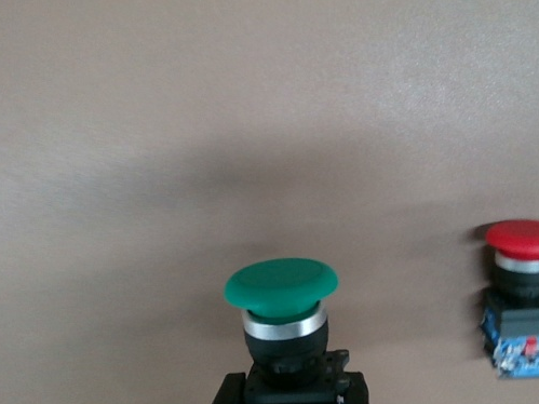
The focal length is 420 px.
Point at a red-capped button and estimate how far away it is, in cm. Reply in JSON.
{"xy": [524, 240], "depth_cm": 19.7}
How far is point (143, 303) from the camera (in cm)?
25.1
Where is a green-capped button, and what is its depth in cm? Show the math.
Position in the image: (279, 290)
Endpoints: (225, 290), (333, 290)
Size in pixels = 333 - 225 = 108 px
True size ≈ 3.6 cm
Depth = focal length · true size / size in pixels = 420 · 3.6 / 108 = 14.0 cm
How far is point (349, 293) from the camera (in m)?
0.239
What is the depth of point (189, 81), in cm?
21.4
